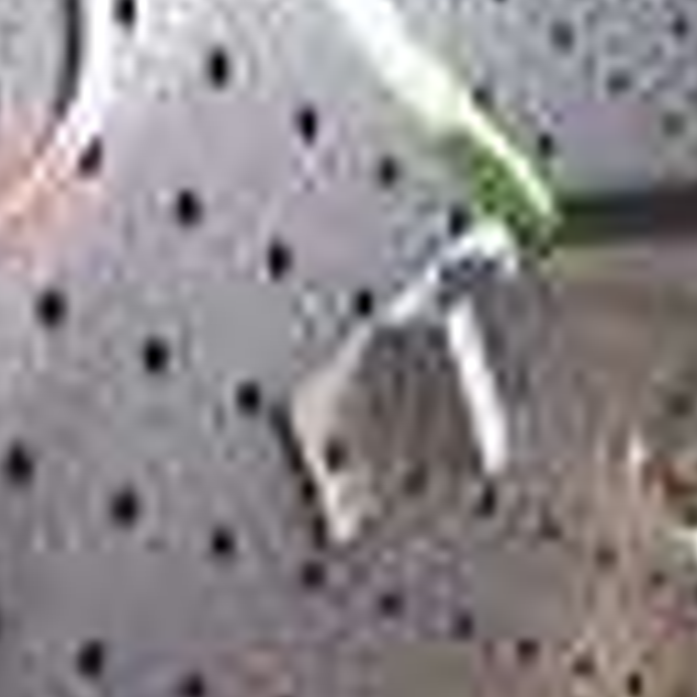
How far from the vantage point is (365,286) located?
11.16 inches

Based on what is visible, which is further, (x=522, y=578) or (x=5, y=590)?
(x=522, y=578)

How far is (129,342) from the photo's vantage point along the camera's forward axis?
24.4 centimetres

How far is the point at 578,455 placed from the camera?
0.327 m

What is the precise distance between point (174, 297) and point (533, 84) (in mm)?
117

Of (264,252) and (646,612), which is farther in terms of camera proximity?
(646,612)

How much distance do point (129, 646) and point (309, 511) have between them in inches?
1.97

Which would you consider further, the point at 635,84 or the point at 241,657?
the point at 635,84

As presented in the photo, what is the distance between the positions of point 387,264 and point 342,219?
1.5 centimetres

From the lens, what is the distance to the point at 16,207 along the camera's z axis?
219 millimetres

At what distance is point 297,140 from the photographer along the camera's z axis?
26.9 cm

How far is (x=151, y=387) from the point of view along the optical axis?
9.72 inches

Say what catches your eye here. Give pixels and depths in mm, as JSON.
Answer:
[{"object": "fixture", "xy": [399, 410], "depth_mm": 282}]

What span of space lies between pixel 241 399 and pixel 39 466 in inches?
2.14

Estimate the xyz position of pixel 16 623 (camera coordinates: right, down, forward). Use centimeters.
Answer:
(-6.6, 4.2, 22.9)

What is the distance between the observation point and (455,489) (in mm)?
298

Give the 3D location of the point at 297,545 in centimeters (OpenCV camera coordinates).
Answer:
(-1.2, 3.4, 27.0)

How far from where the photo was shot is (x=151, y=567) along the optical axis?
9.75 inches
